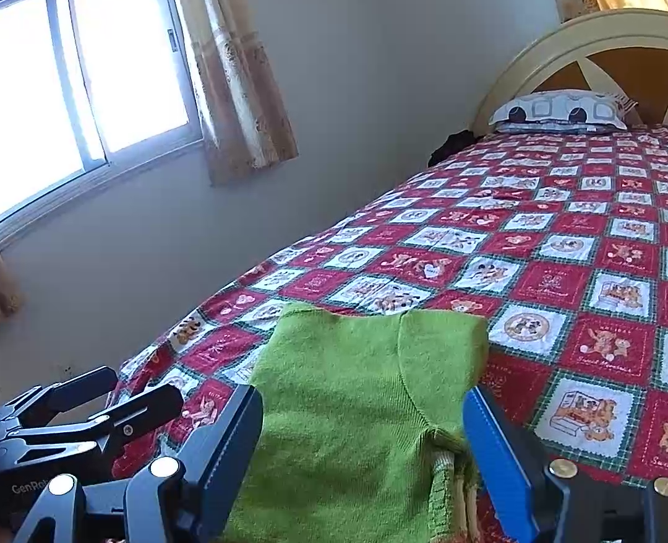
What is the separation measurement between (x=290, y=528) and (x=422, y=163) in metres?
2.230

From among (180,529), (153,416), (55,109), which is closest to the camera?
(180,529)

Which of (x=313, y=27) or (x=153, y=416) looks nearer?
(x=153, y=416)

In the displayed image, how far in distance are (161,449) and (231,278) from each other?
121.0 centimetres

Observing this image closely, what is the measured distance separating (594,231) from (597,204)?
13.7cm

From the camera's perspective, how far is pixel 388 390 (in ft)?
0.932

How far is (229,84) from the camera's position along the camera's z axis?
1.313 m

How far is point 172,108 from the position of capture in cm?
137.8

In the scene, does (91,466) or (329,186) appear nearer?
(91,466)

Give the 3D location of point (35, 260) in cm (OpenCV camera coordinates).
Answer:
(-103.6, -5.5, 101.7)

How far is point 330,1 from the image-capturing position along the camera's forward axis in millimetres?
1672

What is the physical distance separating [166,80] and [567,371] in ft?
5.400

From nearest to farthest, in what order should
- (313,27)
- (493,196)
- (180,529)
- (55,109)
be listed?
(180,529), (493,196), (55,109), (313,27)

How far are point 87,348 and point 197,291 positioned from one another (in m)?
0.503

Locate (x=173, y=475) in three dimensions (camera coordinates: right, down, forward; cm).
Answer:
(-3.8, 4.6, 7.2)

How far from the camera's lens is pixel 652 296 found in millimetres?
323

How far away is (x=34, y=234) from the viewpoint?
3.308 ft

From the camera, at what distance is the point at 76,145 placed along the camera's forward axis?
1124mm

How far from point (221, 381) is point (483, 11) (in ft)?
6.663

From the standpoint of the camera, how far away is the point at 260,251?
5.303 feet

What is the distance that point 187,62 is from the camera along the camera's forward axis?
1.325 meters

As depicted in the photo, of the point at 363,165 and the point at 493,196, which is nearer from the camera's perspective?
the point at 493,196

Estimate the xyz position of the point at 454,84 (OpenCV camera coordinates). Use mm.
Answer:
(640, -1034, 1833)
